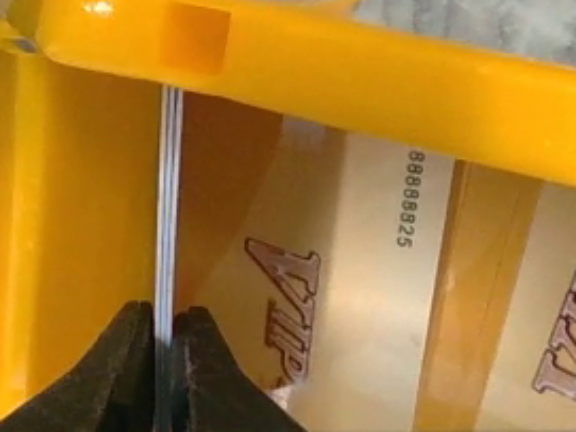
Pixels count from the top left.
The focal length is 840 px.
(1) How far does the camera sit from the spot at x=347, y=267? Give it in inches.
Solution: Approximately 6.2 inches.
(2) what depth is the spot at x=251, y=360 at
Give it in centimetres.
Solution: Approximately 16.7 centimetres.
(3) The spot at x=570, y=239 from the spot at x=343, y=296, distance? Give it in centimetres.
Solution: Approximately 4.1 centimetres.
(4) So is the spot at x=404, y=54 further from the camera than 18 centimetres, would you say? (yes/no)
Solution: No.
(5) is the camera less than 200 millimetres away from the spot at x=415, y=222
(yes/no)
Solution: Yes.
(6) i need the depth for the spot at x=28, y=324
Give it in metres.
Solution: Approximately 0.139 metres.
